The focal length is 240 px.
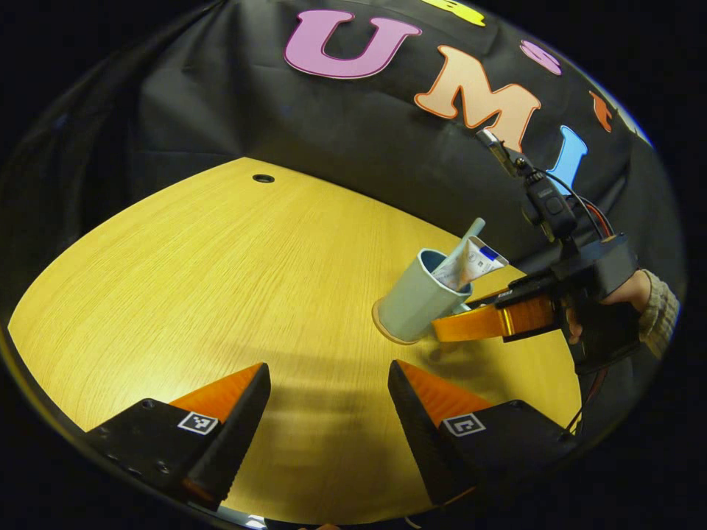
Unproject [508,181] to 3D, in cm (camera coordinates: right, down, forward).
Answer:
(48.5, -29.1, 57.0)

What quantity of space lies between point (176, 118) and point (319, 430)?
0.90 metres

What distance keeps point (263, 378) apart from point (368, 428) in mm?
136

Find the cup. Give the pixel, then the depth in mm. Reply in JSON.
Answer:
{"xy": [411, 301], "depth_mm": 258}

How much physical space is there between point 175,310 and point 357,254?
30.9 centimetres

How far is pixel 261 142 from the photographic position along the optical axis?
59.3 cm

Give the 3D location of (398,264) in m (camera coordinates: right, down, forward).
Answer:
(0.088, -0.001, 0.452)

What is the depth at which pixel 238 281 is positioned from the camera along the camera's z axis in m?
0.27

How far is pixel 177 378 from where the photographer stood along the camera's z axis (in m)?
0.14

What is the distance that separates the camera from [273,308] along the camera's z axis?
0.26 m

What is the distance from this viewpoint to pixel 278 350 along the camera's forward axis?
21.9cm

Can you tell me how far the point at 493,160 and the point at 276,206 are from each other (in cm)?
61.6

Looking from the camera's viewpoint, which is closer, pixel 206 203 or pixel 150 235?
pixel 150 235

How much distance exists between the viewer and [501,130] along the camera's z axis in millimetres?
467

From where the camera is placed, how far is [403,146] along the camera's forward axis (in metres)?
0.57

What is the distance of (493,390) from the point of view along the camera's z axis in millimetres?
269

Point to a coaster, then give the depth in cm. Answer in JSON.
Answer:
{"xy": [382, 331], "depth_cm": 29.2}

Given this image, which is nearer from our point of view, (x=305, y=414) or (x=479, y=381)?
(x=305, y=414)
